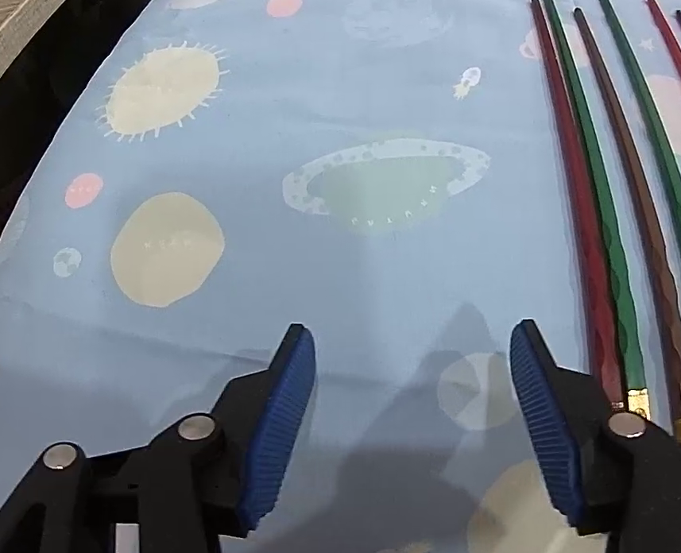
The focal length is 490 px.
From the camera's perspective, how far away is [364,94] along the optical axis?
0.19 m

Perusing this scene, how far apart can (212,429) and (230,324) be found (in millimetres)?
78

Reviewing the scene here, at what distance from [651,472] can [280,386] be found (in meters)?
0.07

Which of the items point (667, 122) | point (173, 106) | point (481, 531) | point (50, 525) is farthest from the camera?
point (173, 106)

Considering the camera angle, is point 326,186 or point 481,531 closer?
point 481,531

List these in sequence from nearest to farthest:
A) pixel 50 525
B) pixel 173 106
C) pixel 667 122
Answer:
1. pixel 50 525
2. pixel 667 122
3. pixel 173 106

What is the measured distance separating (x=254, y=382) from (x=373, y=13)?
197mm

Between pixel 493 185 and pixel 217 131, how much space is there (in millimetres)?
116

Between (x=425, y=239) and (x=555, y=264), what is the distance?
0.04m

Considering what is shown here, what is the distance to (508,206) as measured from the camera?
0.16 m

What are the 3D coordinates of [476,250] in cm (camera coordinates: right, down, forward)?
(4.4, -0.8, 15.6)

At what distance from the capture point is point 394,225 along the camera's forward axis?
0.16 meters

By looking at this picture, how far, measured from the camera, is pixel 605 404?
8.0 cm

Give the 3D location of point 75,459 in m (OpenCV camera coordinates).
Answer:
(-0.048, 0.034, 0.074)

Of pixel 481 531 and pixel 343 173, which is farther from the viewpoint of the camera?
pixel 343 173

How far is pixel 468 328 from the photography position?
145mm

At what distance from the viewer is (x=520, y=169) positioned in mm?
166

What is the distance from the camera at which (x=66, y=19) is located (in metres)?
0.44

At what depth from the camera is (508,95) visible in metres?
0.18

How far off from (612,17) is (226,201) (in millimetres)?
206

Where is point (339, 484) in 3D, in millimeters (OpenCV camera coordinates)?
(-2, 60, 131)

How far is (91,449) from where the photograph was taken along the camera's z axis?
0.475 ft

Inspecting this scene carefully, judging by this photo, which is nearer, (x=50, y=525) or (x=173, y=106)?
(x=50, y=525)
